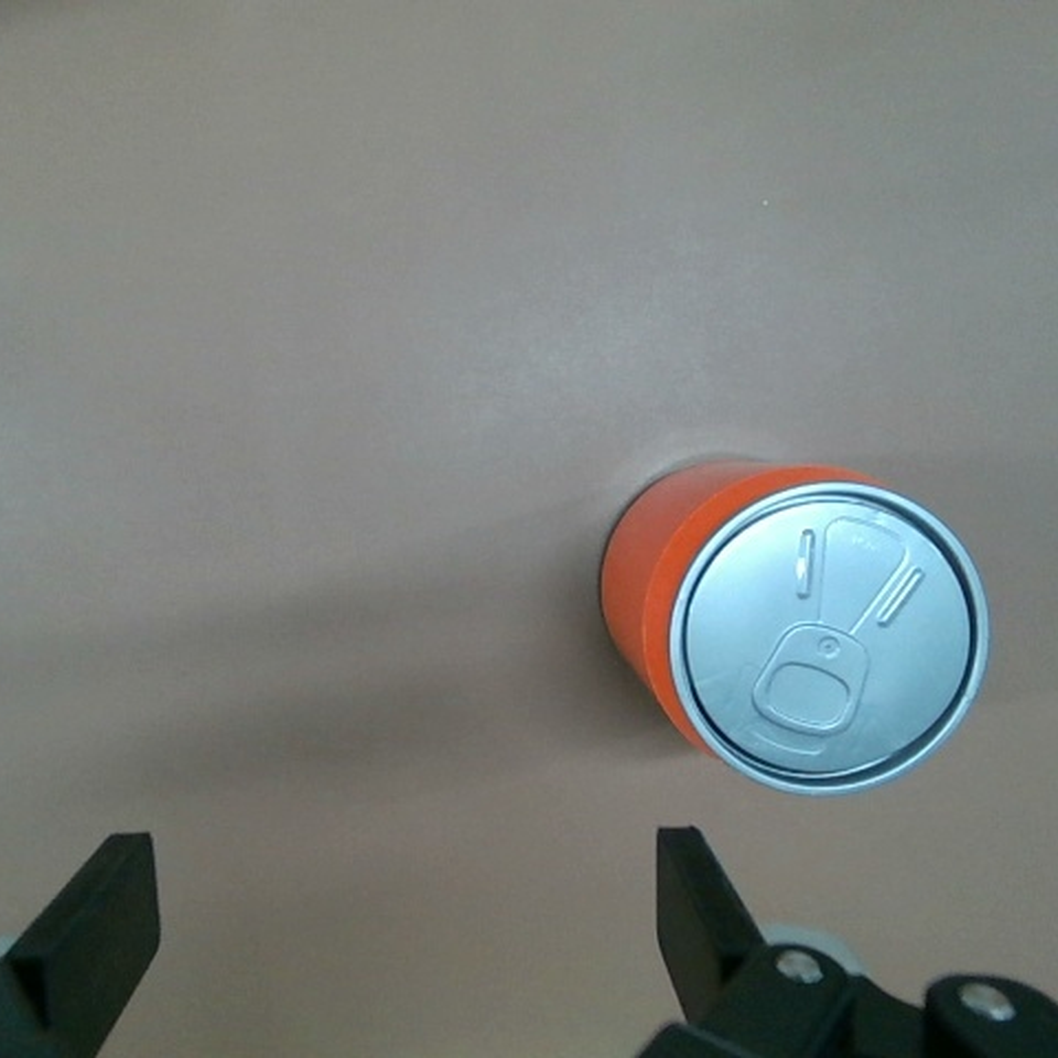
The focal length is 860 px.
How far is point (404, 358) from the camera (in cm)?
63.5
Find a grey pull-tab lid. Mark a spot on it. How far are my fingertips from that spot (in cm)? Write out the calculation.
Where the fingertips would meet: pixel (407, 843), depth ~ 16.4 cm
Grey pull-tab lid: pixel (827, 638), depth ~ 44.2 cm
Ahead = object depth - fingertip depth = 44.2 - 16.4 = 27.8 cm
Right of the fingertips ~ 20.0 cm
Down from the fingertips ~ -0.5 cm
Distance = sqrt(ahead**2 + right**2 + down**2) = sqrt(27.8**2 + 20.0**2 + (-0.5)**2) = 34.3 cm
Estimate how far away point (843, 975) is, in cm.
10.6
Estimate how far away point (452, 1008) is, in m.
0.686
